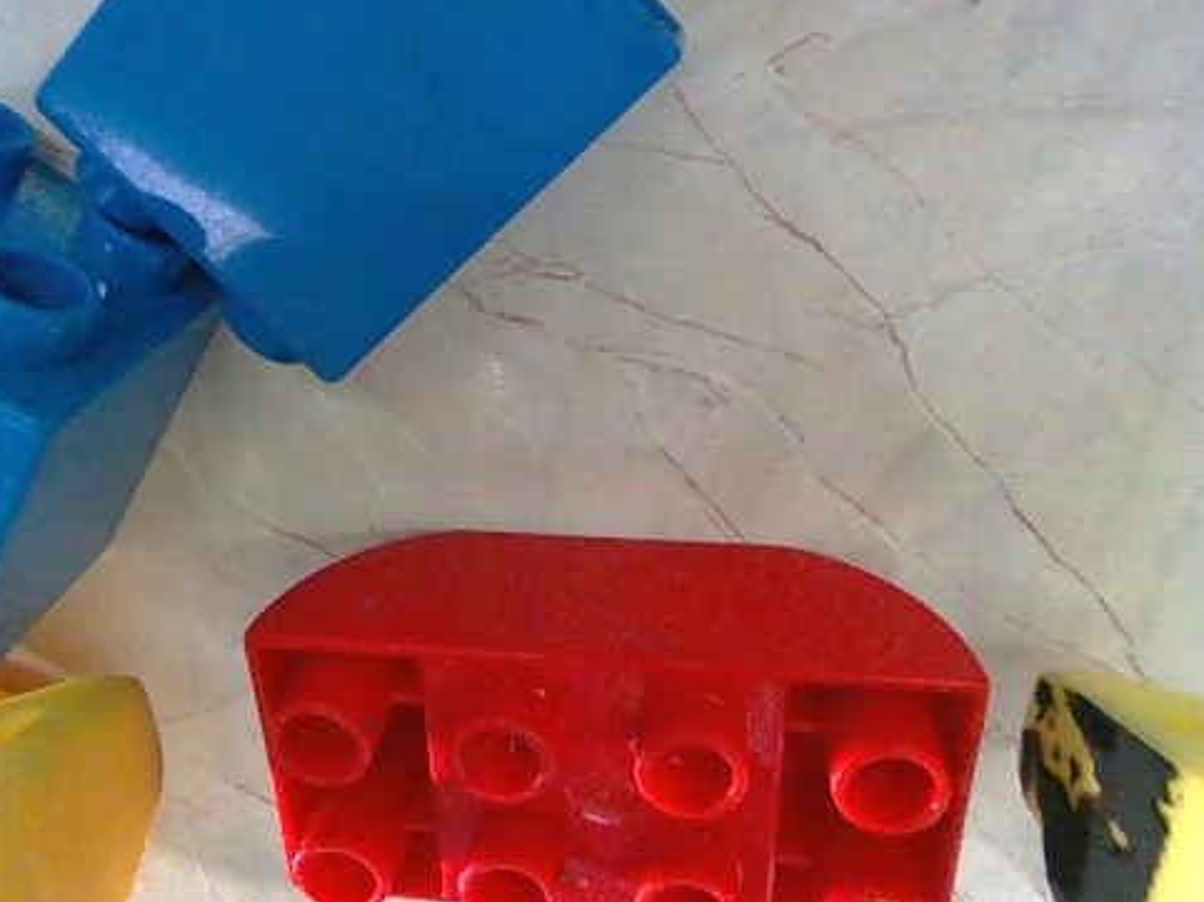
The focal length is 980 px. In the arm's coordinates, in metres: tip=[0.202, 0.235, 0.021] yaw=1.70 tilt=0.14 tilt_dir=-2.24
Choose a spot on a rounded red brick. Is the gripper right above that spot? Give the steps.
Rounded red brick: at (625, 738)
Spot straight below the gripper: (588, 725)
Offset right in the image: about 0.004 m
Offset up in the image: about 0.006 m
Image right, in the arm's axes = (cos(yaw), sin(yaw)) = (cos(1.70), sin(1.70)) = (-0.129, 0.992)
Image up, in the arm's axes = (-sin(yaw), cos(yaw)) = (-0.992, -0.129)
Move = offset right * image right + offset up * image up = 0.004 * (-0.129, 0.992) + 0.006 * (-0.992, -0.129) = (-0.006, 0.003) m
Target = tip + move = (0.202, 0.235) + (-0.006, 0.003) = (0.196, 0.238) m
Distance to move = sqrt((-0.006)^2 + 0.003^2) = 0.007 m
Lined up (within 0.02 m)? 0.007 < 0.02, so yes
